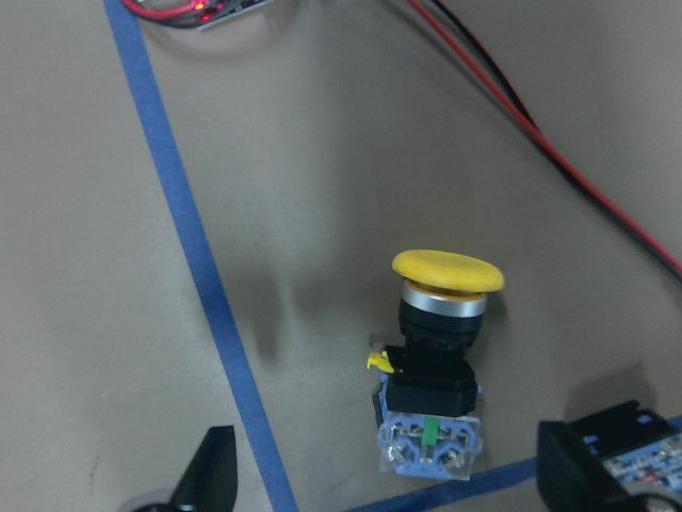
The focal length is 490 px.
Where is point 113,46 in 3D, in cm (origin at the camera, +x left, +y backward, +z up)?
(8.4, -18.0, 7.7)

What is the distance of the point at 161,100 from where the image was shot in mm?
183

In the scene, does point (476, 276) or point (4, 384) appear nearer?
point (476, 276)

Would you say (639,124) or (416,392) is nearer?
(416,392)

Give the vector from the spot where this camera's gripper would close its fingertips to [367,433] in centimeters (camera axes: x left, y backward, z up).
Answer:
(0.3, -4.3, -1.5)

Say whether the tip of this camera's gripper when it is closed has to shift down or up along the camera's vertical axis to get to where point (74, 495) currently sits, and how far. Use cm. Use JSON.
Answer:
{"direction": "down", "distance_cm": 4.0}

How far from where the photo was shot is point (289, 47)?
0.182 metres

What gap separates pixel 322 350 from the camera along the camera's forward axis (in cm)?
19.8

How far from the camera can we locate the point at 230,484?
0.141 metres

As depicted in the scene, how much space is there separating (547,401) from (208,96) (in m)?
0.181

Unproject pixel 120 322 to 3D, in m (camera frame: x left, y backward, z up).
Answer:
(0.087, -0.194, -0.025)

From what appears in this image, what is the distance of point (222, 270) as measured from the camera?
0.192 metres

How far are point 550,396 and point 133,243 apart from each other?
0.178 m

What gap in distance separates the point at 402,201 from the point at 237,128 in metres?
0.068

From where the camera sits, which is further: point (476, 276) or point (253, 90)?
point (253, 90)

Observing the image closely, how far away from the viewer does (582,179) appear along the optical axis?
0.190 metres

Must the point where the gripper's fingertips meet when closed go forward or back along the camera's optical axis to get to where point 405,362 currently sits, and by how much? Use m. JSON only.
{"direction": "forward", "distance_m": 0.019}

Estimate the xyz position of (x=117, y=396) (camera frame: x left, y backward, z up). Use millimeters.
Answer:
(91, -198, -55)

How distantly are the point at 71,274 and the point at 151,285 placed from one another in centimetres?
3.1

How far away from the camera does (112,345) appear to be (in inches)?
7.68

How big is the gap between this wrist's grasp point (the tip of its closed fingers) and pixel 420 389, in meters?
0.020

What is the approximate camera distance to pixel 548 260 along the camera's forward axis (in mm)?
196

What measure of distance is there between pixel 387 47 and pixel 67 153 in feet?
0.412

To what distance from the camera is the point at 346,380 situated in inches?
7.87

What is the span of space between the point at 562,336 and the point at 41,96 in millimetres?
221
